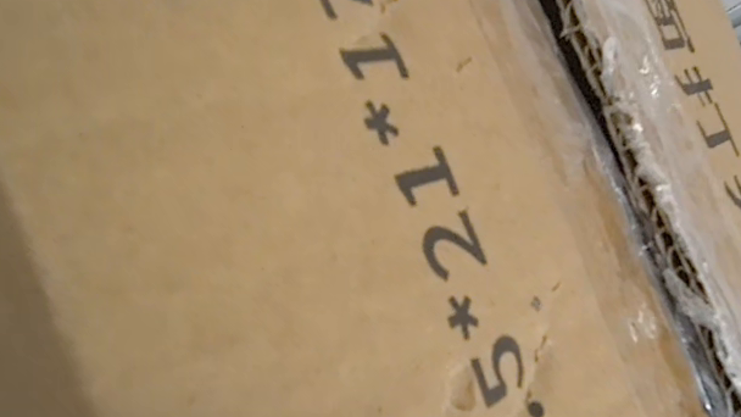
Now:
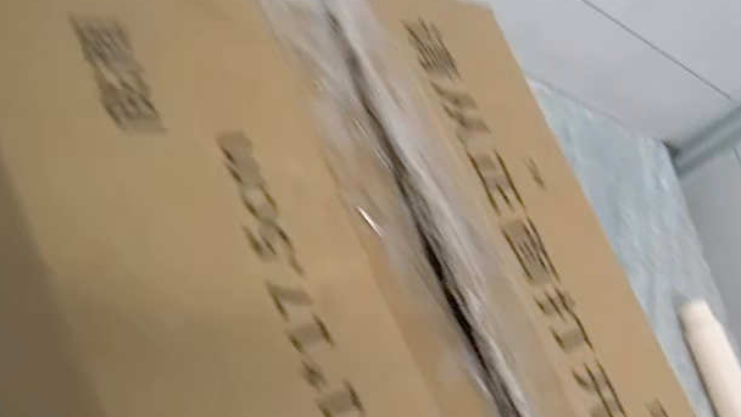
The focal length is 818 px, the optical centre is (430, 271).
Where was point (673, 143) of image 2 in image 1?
hidden
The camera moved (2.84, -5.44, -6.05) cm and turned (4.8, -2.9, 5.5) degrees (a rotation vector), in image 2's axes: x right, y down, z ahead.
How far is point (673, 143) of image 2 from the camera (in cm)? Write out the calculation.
Match in image 1: hidden, so can't triangulate
Depth by eye ≈ 94.0 cm
